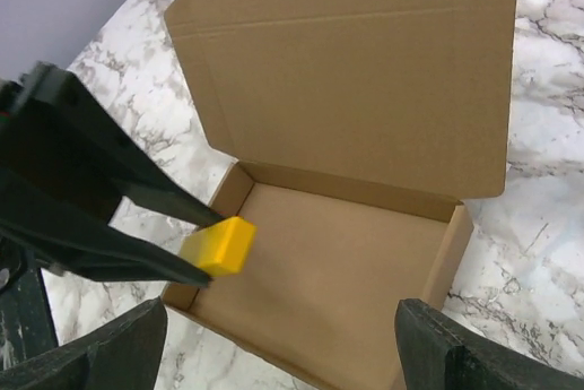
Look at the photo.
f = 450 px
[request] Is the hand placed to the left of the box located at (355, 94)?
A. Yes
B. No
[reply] A
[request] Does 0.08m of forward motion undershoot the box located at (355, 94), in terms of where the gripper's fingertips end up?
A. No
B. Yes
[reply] B
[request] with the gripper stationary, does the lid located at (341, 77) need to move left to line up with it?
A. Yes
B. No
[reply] A
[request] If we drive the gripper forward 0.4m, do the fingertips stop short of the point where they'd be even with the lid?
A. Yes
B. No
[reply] B
